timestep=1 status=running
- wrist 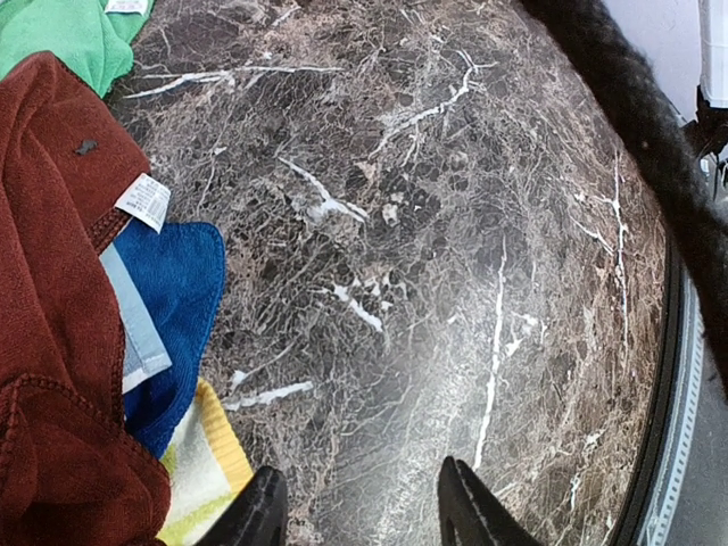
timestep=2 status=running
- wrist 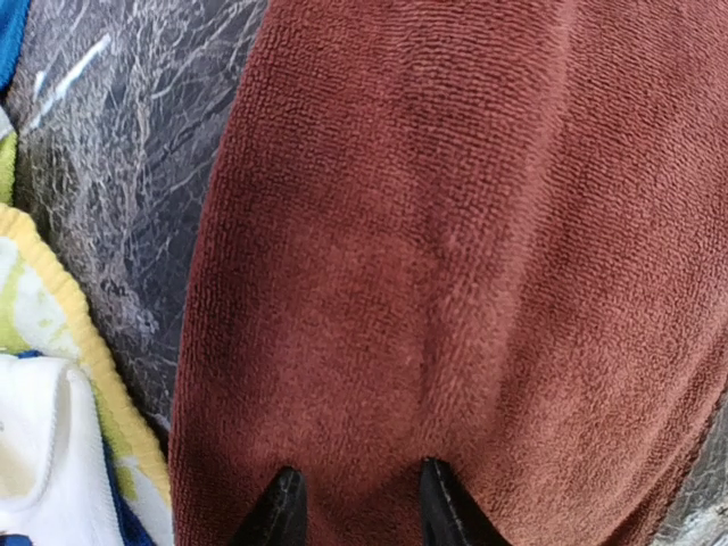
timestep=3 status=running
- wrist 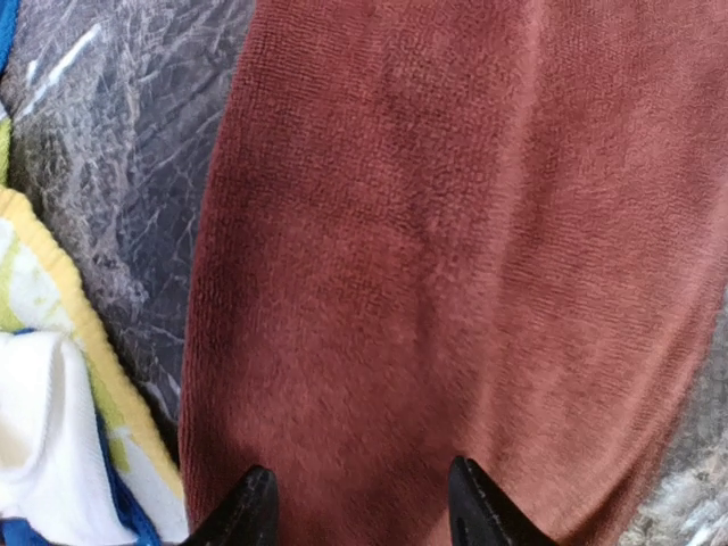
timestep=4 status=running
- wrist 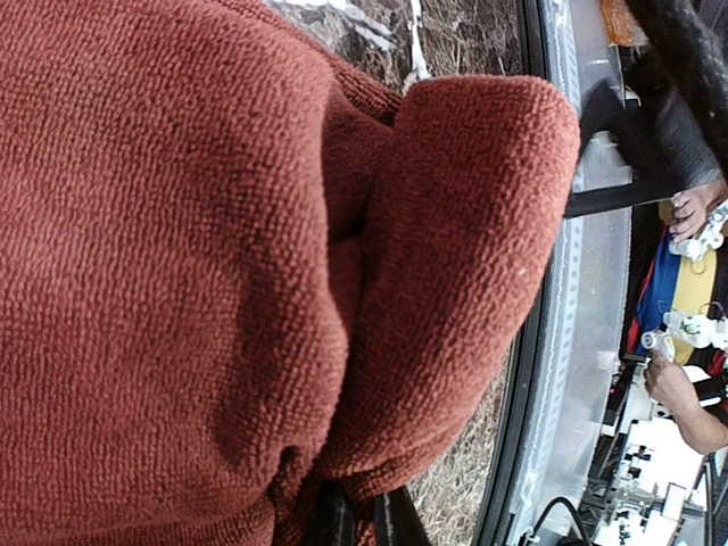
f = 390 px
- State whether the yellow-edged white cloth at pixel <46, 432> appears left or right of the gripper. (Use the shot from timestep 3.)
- Left
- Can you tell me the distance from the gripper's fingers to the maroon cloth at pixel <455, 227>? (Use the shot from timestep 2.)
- ~0.068 meters
